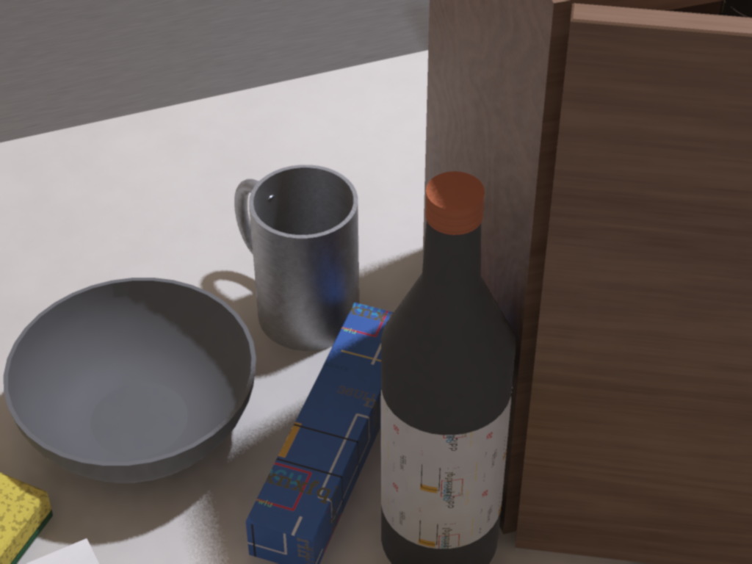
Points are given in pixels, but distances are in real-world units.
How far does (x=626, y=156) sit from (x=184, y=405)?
43.8 cm

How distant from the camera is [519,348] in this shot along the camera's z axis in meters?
0.886

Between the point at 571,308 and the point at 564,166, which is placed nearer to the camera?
the point at 564,166

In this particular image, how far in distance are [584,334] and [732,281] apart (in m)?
0.088

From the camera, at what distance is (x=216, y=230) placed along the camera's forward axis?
1.213 m

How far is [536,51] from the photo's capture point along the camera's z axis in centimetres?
75.2

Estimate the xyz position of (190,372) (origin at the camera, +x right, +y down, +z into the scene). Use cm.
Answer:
(-13.1, 6.4, 109.8)

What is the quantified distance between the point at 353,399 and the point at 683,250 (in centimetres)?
31.5

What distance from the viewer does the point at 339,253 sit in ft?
3.503

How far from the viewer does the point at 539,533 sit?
986 millimetres

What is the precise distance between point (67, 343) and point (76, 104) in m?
1.759

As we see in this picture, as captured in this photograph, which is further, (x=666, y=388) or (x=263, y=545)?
(x=263, y=545)

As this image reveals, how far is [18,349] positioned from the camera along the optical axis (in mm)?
1052

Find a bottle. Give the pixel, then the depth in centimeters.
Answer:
[446,393], 85.2 centimeters

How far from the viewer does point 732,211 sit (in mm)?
774

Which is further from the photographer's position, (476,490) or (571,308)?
(476,490)

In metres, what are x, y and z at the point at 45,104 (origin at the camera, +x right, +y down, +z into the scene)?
(-0.592, -0.317, 2.782)

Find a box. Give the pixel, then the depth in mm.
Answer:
(323, 448), 1013 mm

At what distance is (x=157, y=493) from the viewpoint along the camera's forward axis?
1.035 metres
